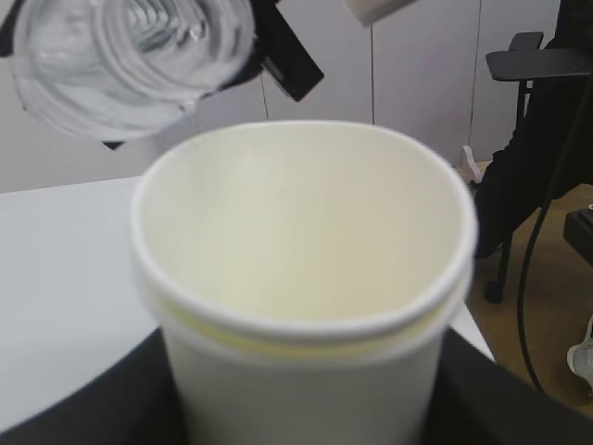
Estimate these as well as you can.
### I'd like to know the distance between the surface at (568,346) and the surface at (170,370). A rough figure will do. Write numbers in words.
Fifty-four inches

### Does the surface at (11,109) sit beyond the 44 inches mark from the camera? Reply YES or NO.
NO

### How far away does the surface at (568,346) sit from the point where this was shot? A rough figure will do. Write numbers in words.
Forty-seven inches

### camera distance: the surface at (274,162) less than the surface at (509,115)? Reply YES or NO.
YES

